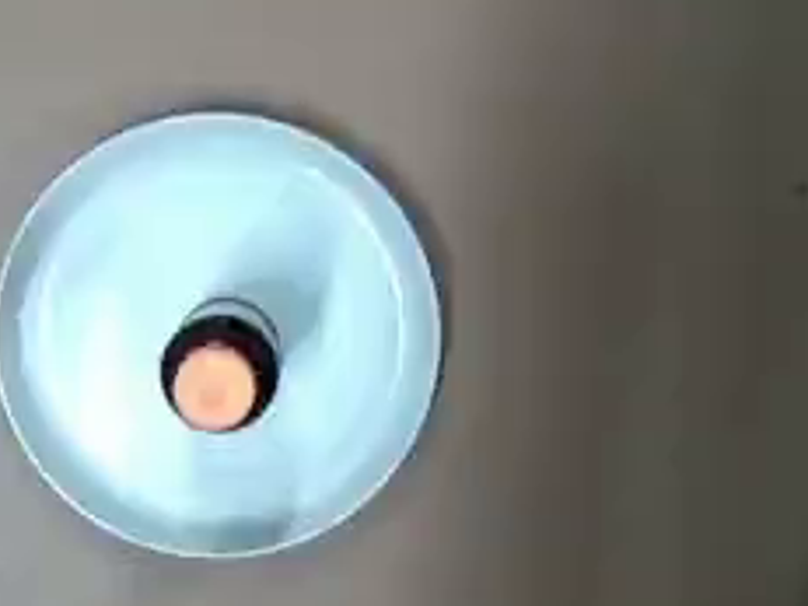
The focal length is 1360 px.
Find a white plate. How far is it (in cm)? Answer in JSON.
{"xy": [204, 208], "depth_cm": 56.6}
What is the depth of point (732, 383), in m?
0.586
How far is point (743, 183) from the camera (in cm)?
57.8
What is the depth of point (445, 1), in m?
0.568
